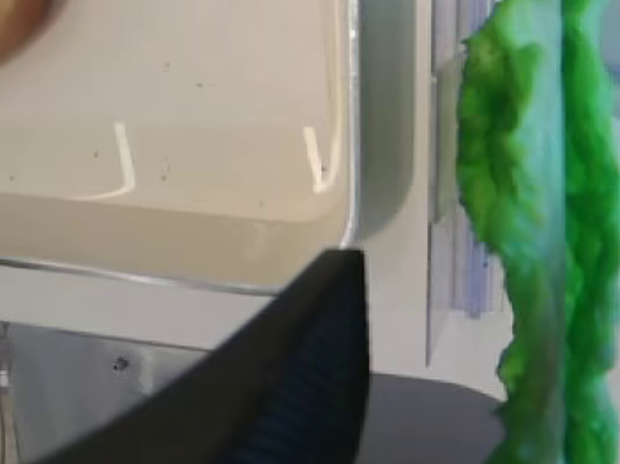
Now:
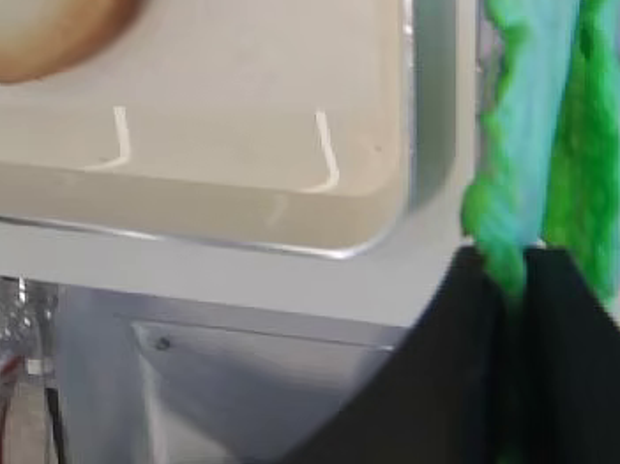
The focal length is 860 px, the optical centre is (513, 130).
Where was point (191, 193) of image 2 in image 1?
[114, 218]
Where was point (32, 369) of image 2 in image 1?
[3, 381]
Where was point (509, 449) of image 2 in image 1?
on the gripper
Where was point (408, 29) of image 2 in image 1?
[354, 33]
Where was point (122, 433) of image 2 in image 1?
hidden
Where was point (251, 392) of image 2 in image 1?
hidden
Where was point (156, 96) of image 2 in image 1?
[73, 108]
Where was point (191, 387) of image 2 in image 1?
hidden
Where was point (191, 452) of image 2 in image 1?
out of view
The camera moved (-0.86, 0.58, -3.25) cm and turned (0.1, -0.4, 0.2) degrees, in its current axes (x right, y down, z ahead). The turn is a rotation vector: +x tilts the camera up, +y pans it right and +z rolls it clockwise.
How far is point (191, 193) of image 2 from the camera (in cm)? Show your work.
In image 1: (114, 218)
Lens distortion: small
Without the rotation = (114, 218) rotated by (-0.1, 0.4, -0.2) degrees = (122, 221)
Parallax in x = 122 - 191 = -69 px
Pixels from centre = 122 - 513 = -391 px
Depth = (focal length × move right - pixels from centre × move ahead) / parallax = (860 × (-0.86) - (-391) × (-3.25)) / (-69) = (-739.6 - 1270.75) / (-69) = -2010.35 / (-69) = 29.1 cm
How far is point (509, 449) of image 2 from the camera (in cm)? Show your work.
In image 1: it moves with the camera, so can't triangulate
Estimated depth ≈ 11.3 cm
